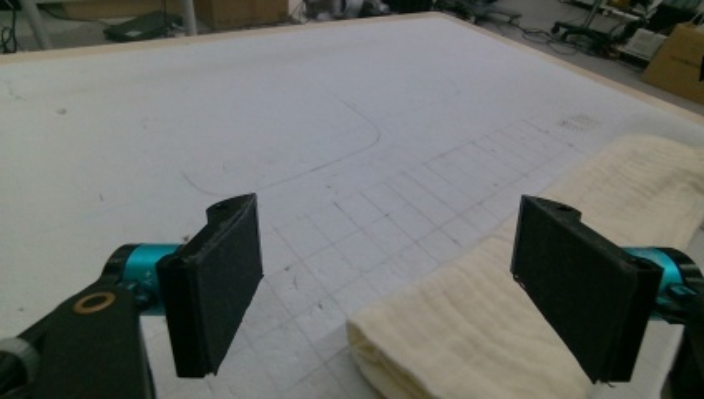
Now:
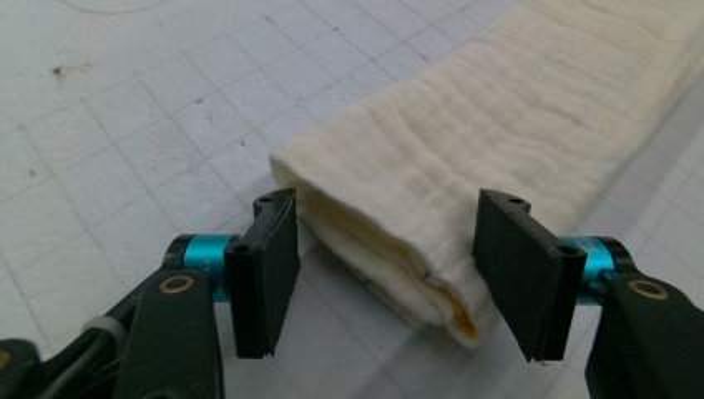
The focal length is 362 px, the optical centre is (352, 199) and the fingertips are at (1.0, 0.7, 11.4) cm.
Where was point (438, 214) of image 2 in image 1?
[479, 373]
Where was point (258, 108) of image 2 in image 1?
[331, 277]
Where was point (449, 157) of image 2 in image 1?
[484, 328]
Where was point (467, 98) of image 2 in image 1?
[493, 283]
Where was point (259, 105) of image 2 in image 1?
[332, 275]
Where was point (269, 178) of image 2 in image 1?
[344, 339]
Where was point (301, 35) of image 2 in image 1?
[361, 219]
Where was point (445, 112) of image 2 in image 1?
[478, 293]
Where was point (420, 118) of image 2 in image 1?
[459, 298]
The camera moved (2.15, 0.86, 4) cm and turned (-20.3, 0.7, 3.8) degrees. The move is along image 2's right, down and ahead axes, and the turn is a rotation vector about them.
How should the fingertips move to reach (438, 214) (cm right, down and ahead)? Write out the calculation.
In image 1: (479, 373)
Lens distortion: small
With the camera's turn undone = (479, 373) rotated by (20.3, -0.7, -3.8) degrees = (469, 225)
Parallax in x = 469 - 438 = 31 px
Pixels from centre = 469 - 352 = 117 px
Depth = (focal length * move right - pixels from centre * move ahead) / parallax = (362 * 2.15 - 117 * 4) / 31 = (778.3 - 468) / 31 = 310.3 / 31 = 10.0 cm
Right of the camera = (x - centre x) * depth / focal length = (438 - 352) * 10.0 / 362 = 2.4 cm
Down from the camera = (y - centre y) * depth / focal length = (214 - 199) * 10.0 / 362 = 0.4 cm
From the fingertips = (right, down, depth) - fingertips = (2.4, 0.4, 10.0) - (1.0, 0.7, 11.4) = (1.4, -0.3, -1.4) cm
Would closing now pinch that exact spot? yes
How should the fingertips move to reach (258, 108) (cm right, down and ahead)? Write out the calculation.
In image 1: (331, 277)
Lens distortion: small
With the camera's turn undone = (331, 277) rotated by (20.3, -0.7, -3.8) degrees = (328, 149)
Parallax in x = 328 - 258 = 70 px
Pixels from centre = 328 - 352 = -24 px
Depth = (focal length * move right - pixels from centre * move ahead) / parallax = (362 * 2.15 - (-24) * 4) / 70 = (778.3 - (-96)) / 70 = 874.3 / 70 = 12.5 cm
Right of the camera = (x - centre x) * depth / focal length = (258 - 352) * 12.5 / 362 = -3.2 cm
Down from the camera = (y - centre y) * depth / focal length = (108 - 199) * 12.5 / 362 = -3.1 cm
From the fingertips = (right, down, depth) - fingertips = (-3.2, -3.1, 12.5) - (1.0, 0.7, 11.4) = (-4.2, -3.8, 1.1) cm
Would closing now pinch that exact spot? no
